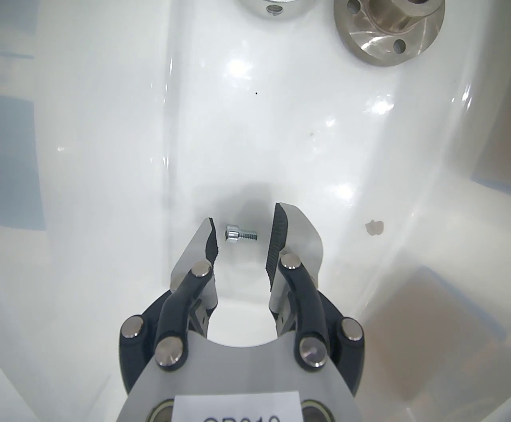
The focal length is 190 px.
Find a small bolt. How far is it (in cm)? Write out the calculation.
Pixel: (234, 233)
Edges: (225, 232), (257, 236)
Span in pixels = √((257 - 225)² + (236 - 232)²) = 32 px
True span ≈ 2.3 cm
Distance = focal length × true span / span in pixels = 190 × 2.3 / 32 = 13.7 cm
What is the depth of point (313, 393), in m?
0.049
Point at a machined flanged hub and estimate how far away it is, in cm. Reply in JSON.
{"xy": [385, 32], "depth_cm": 8.8}
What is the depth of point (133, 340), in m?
0.062
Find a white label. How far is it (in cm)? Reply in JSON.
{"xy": [272, 406], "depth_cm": 4.6}
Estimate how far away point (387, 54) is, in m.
0.094
